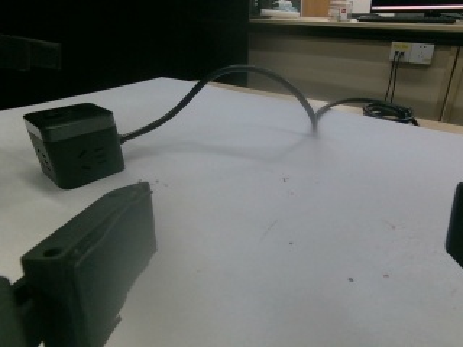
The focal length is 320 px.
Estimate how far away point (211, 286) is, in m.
0.179
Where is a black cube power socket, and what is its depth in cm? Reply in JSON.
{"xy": [73, 130], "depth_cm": 25.6}
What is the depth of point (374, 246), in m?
0.208
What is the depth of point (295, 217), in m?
0.236
